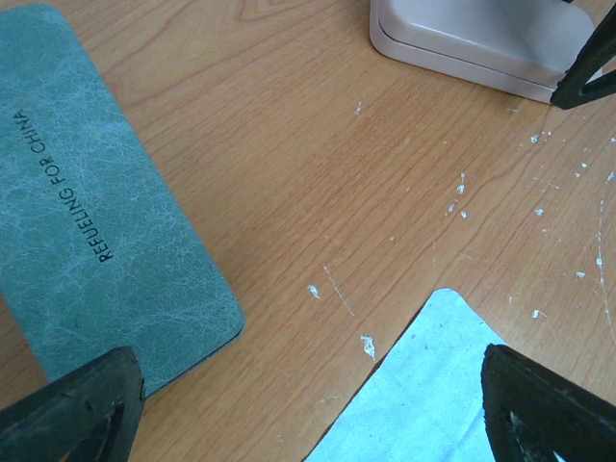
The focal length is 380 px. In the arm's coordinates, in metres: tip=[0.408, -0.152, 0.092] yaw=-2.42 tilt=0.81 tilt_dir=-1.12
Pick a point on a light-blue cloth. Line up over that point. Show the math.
Light-blue cloth: at (418, 409)
Going straight down, the gripper lands at: (261, 366)
Error right in the image ≈ 0.077 m
Error up in the image ≈ -0.020 m
Image right, in the arm's axes = (cos(yaw), sin(yaw)) = (cos(-2.42), sin(-2.42)) = (-0.751, -0.661)
Image up, in the arm's axes = (-sin(yaw), cos(yaw)) = (0.661, -0.751)
Move = error right × image right + error up × image up = 0.077 × (-0.751, -0.661) + (-0.020) × (0.661, -0.751) = (-0.071, -0.036) m
Target = tip + move = (0.408, -0.152) + (-0.071, -0.036) = (0.337, -0.188) m
Distance to move = √((-0.071)² + (-0.036)²) = 0.080 m
Lined up to begin with (within 0.02 m)? 0.080 ≥ 0.02, so no
